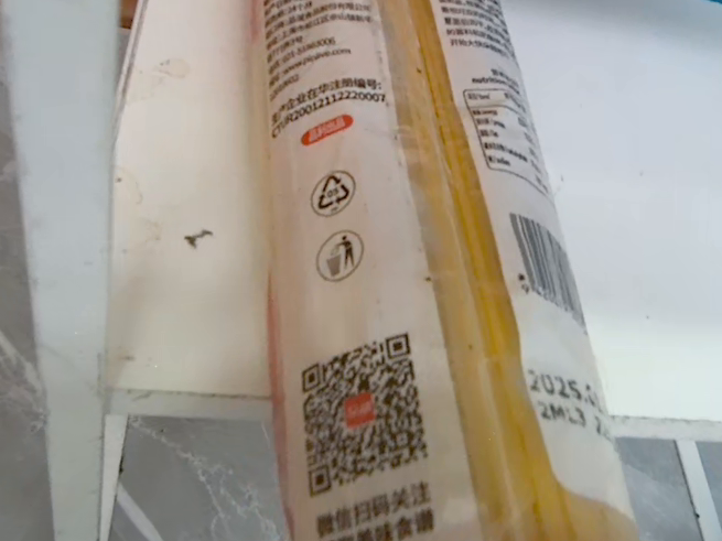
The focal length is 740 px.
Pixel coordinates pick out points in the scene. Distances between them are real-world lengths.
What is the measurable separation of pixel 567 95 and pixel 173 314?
15.7 centimetres

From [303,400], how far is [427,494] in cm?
3.1

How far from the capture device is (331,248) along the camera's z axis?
160mm

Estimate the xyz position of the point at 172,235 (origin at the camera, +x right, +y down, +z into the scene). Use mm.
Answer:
(-45, -9, 186)

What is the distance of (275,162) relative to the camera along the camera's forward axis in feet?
0.60

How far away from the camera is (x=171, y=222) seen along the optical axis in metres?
0.19

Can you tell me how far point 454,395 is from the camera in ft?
0.45

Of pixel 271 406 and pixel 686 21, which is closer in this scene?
pixel 271 406

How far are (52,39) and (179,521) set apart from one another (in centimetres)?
26.0

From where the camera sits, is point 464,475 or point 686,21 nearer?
point 464,475

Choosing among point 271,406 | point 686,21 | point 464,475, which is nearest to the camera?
point 464,475

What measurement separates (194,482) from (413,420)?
211mm

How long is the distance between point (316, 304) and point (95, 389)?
0.150ft

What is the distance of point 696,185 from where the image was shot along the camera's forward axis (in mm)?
248

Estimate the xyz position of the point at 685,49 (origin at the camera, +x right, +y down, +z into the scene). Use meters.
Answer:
(0.137, -0.087, 0.292)

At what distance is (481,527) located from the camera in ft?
0.41

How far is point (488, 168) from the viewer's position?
17.2cm

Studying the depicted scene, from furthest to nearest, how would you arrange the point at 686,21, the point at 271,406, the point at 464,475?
1. the point at 686,21
2. the point at 271,406
3. the point at 464,475

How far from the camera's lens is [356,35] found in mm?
192

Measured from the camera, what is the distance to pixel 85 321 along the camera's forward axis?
0.14m

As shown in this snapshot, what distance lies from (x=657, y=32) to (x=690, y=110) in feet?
0.14

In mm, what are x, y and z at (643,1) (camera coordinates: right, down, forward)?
(124, -111, 305)
